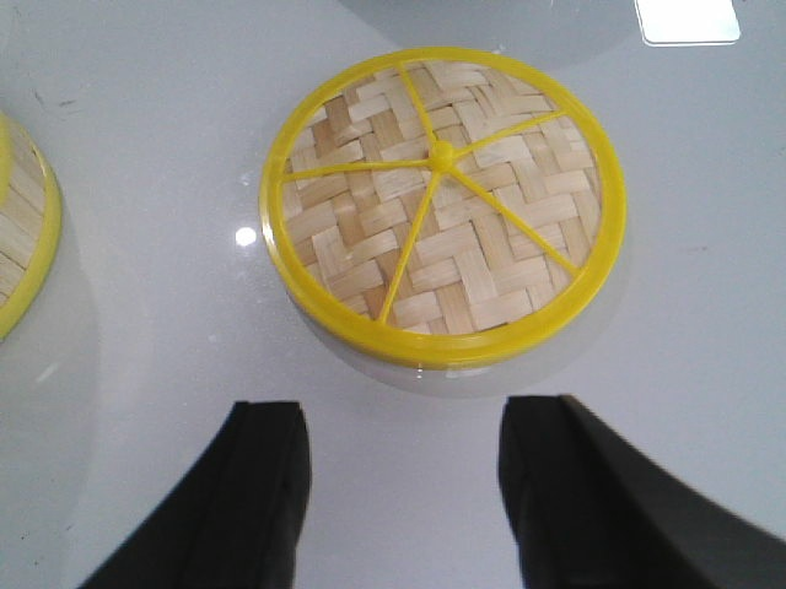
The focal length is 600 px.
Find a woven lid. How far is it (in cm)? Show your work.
Position in the image: (443, 199)
Edges: (286, 284), (599, 127)
Size in pixels = √((599 − 286)² + (284 − 127)²) = 350 px
Actual size ≈ 21.7 cm
Distance = focal length × actual size / size in pixels = 600 × 21.7 / 350 = 37.2 cm
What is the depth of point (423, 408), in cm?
32.9
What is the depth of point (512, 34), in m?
0.446
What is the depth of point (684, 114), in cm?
41.0
